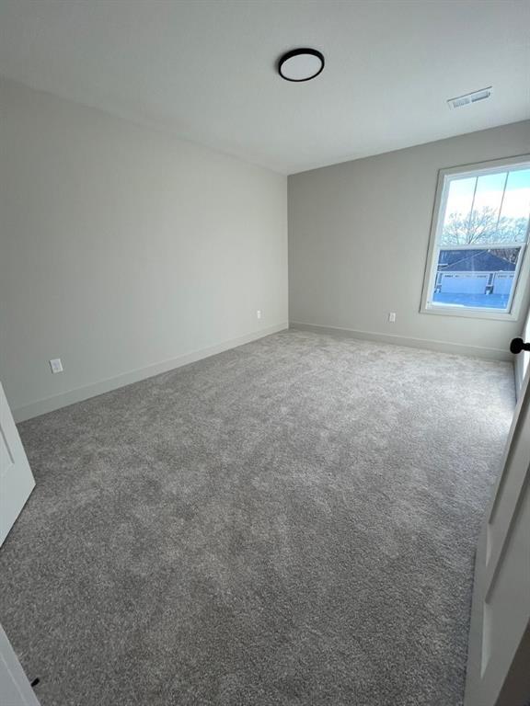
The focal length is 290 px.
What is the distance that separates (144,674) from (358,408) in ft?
6.56

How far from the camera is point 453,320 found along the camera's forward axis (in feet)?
11.8

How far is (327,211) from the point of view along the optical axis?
4184 millimetres

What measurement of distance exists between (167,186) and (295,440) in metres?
2.82

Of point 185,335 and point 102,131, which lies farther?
point 185,335

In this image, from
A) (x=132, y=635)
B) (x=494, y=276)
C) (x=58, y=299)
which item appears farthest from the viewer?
(x=494, y=276)

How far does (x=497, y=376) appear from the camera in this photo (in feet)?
9.78

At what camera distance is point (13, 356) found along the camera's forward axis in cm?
227

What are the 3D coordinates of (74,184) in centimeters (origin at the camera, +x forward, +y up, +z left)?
(239, 140, 158)

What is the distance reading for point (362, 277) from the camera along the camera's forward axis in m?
4.14

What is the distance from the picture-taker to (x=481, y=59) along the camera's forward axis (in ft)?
6.22

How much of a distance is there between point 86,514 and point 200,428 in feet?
2.85

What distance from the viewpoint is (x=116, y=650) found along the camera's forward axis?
0.97 meters

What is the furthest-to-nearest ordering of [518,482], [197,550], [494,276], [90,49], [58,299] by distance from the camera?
[494,276], [58,299], [90,49], [197,550], [518,482]

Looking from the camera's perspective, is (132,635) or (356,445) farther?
(356,445)

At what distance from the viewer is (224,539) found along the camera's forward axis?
4.42ft

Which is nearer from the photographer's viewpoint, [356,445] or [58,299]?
[356,445]

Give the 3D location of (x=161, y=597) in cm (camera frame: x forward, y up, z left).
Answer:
(112, -95, 40)

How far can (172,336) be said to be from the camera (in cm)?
338

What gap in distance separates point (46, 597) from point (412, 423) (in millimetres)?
2312

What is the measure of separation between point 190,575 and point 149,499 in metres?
0.53

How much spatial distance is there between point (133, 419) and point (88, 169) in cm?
215

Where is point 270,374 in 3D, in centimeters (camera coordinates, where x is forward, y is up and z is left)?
(317, -24, -7)
